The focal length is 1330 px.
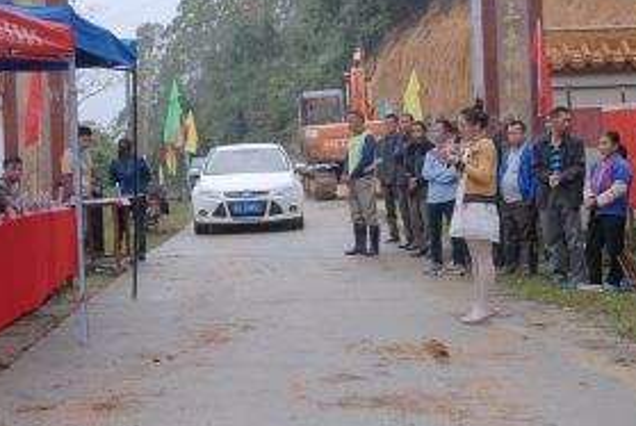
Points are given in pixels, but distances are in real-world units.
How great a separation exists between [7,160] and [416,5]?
3293 centimetres

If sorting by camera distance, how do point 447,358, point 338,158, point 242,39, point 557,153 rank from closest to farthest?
1. point 447,358
2. point 557,153
3. point 338,158
4. point 242,39

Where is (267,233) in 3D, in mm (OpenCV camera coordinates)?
(-845, 343, 22432)

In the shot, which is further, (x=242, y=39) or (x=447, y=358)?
(x=242, y=39)

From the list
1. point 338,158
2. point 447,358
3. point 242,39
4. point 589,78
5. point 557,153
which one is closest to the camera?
point 447,358

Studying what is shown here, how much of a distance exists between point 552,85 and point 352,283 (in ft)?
12.9

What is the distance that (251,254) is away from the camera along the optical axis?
18201mm

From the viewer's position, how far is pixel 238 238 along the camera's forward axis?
21.6 m

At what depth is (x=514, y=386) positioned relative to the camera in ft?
25.8

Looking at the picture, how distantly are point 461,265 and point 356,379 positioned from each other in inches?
263

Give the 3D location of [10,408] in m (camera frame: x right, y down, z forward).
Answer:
(-1.76, 1.12, 7.63)

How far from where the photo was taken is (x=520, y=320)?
1072cm

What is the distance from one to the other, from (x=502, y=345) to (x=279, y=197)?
1311 centimetres

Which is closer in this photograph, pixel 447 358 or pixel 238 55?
pixel 447 358

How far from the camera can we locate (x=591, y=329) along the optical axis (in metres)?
10.1

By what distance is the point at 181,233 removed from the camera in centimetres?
2364

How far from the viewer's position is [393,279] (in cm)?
1424

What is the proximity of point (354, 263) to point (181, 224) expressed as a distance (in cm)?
1096

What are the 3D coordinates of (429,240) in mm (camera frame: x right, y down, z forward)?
(1312, 319, 15693)

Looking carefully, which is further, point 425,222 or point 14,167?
point 425,222

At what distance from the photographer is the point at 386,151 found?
1731cm

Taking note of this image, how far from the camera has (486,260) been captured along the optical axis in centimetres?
1064

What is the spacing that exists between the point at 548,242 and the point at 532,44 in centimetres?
335
